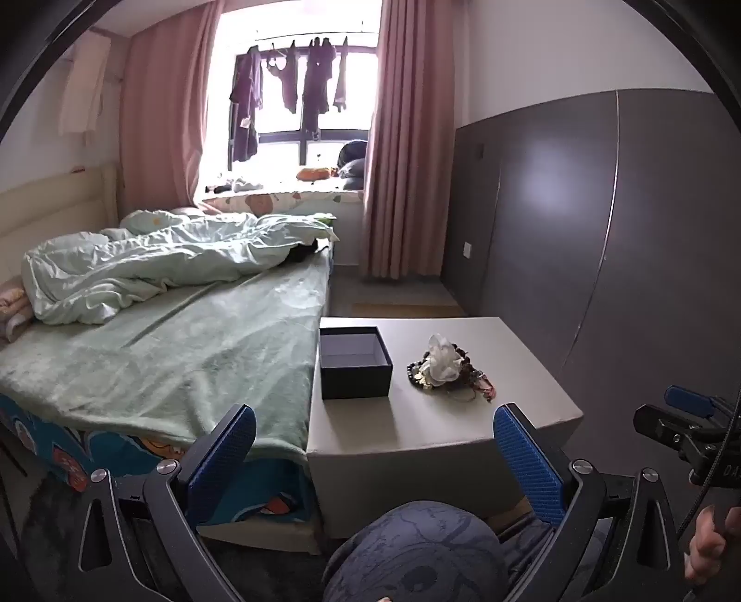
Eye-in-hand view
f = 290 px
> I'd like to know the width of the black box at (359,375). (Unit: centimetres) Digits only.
11.3
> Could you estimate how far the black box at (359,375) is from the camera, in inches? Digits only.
15.6
